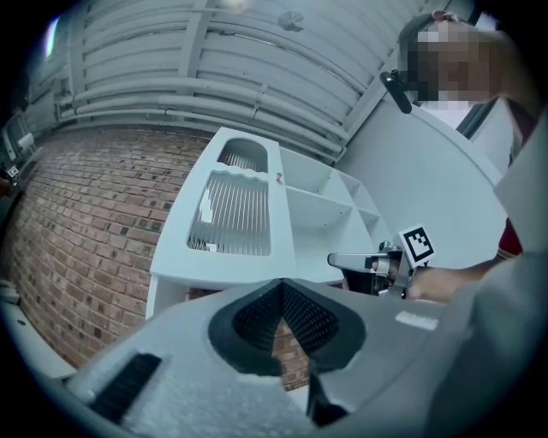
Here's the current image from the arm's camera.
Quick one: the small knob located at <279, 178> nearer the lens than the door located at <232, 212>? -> Nope
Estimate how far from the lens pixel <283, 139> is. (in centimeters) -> ~115.6 cm
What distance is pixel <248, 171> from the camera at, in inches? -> ~16.0 in
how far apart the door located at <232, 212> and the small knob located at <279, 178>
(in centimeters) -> ~20.9 cm
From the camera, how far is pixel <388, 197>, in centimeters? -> ~92.9 cm
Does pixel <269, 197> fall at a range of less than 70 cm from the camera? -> Yep
